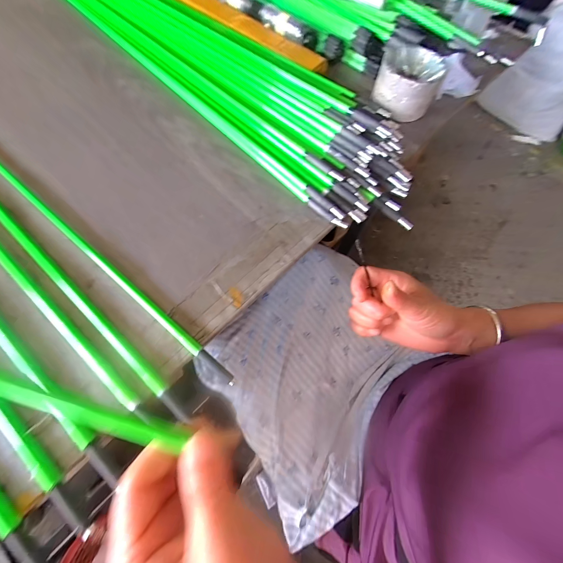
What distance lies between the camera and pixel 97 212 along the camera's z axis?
27.8 cm

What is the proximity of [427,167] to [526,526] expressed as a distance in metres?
1.51

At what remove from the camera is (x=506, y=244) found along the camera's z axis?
118.0 centimetres

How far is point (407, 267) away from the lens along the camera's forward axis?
1.15 meters

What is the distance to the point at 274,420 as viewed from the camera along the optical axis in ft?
1.12

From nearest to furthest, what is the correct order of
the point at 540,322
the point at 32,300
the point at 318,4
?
the point at 32,300
the point at 540,322
the point at 318,4

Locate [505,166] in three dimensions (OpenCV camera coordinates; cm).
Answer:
(121.0, -62.4, 136.1)

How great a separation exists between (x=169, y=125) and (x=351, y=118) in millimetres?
232

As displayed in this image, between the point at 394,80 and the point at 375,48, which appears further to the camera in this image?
the point at 375,48

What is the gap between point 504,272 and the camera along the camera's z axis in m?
1.12

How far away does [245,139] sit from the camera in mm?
313

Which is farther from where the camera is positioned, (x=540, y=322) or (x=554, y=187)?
(x=554, y=187)

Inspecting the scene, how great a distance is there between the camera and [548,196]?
1.24 meters

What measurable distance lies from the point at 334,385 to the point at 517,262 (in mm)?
1264

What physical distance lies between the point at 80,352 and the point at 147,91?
35.2 centimetres

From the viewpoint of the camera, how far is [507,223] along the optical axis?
1.22 m

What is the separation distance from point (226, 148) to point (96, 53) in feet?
0.89

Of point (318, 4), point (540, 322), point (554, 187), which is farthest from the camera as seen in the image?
point (554, 187)

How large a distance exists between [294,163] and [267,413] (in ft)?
1.07

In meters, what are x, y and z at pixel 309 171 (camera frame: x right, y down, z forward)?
(0.033, -0.129, 0.295)

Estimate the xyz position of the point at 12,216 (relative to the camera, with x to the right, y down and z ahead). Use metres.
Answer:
(-0.284, -0.069, 0.266)

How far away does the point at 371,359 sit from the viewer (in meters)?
0.42

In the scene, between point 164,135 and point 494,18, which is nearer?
point 164,135
